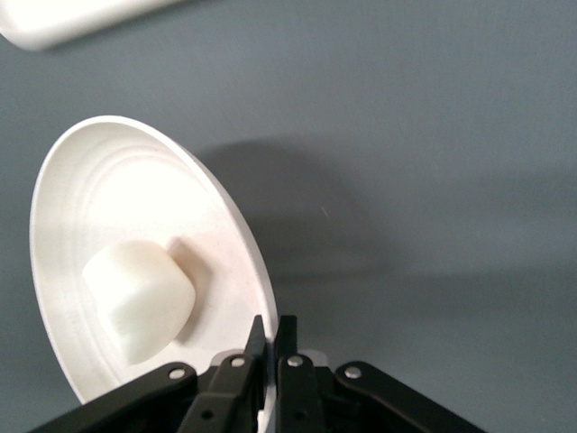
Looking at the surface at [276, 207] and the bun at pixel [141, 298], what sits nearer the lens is the bun at pixel [141, 298].
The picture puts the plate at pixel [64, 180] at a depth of 192 mm.
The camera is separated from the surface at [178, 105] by 264 mm.
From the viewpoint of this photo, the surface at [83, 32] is 264 mm away.
